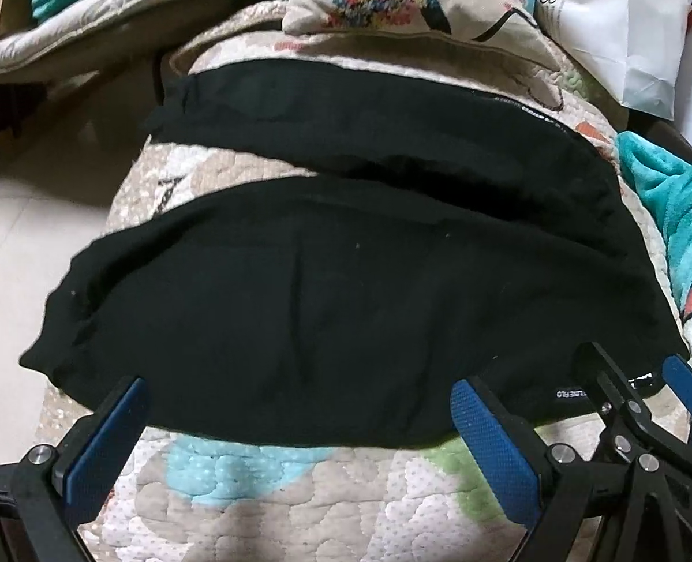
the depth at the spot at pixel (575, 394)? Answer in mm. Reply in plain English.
Its depth is about 201mm.
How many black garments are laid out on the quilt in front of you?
There is one black garment laid out.
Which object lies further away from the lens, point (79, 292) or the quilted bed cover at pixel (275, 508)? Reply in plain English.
Point (79, 292), by depth.
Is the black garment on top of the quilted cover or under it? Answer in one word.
On
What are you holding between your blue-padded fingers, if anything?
You aren't holding anything between your fingers.
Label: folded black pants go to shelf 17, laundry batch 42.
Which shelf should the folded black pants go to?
Shelf 17
